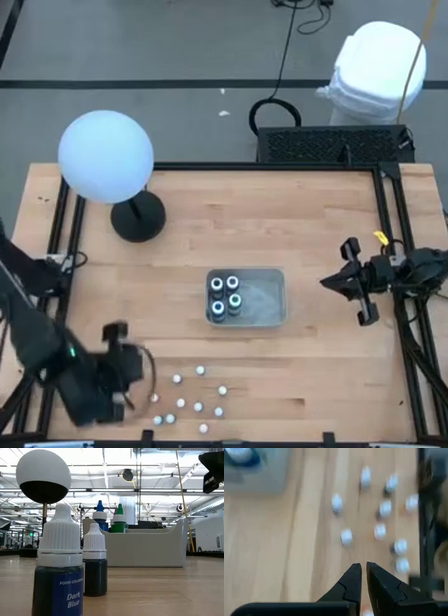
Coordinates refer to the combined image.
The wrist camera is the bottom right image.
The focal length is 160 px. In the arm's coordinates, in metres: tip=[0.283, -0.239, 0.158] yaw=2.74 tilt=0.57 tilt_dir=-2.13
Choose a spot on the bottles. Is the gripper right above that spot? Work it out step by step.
Bottles: pixel (385, 508)
Where the gripper would land: (344, 570)
Gap right in the image ~ 0.061 m
Gap up in the image ~ 0.094 m
Image right, in the arm's axes = (cos(yaw), sin(yaw)) = (cos(2.74), sin(2.74)) = (-0.920, 0.391)
Image up, in the arm's axes = (-sin(yaw), cos(yaw)) = (-0.391, -0.920)
Move = gap right * image right + gap up * image up = 0.061 * (-0.920, 0.391) + 0.094 * (-0.391, -0.920) = (-0.093, -0.063) m
Goal = tip + move = (0.283, -0.239) + (-0.093, -0.063) = (0.190, -0.302) m
Distance to move = sqrt((-0.093)**2 + (-0.063)**2) = 0.112 m
Lined up (within 0.02 m)? 0.112 >= 0.02, so no
